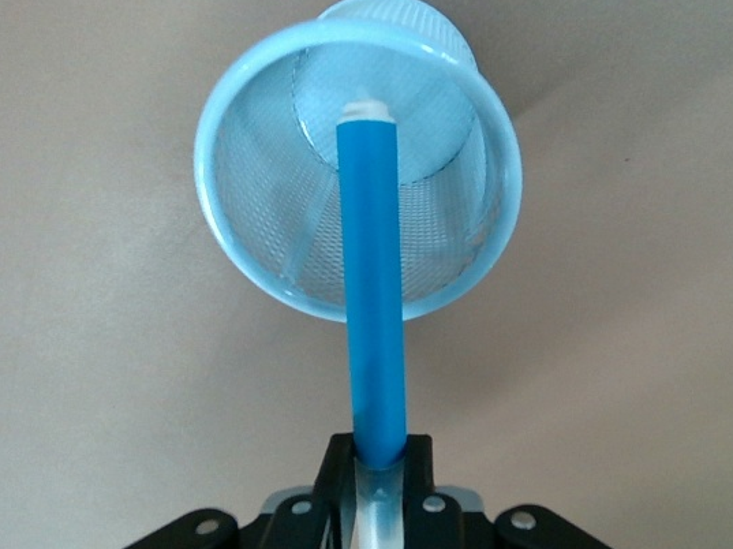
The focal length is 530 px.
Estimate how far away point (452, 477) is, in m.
0.363
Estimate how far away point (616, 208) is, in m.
0.248
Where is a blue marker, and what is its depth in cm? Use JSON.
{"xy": [365, 130], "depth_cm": 13.0}
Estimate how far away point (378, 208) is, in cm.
13.4
